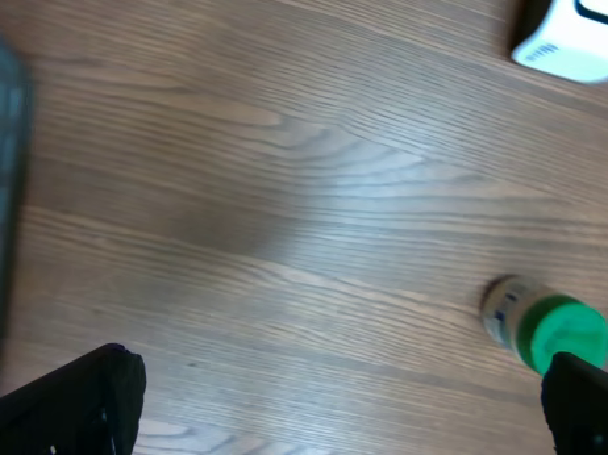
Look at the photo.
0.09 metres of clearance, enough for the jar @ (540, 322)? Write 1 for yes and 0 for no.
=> 1
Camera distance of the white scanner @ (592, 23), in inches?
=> Close to 12.4 inches.
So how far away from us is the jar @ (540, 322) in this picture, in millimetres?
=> 319 millimetres or so.
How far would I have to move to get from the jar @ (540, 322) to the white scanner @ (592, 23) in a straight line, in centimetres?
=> ~22.7 centimetres
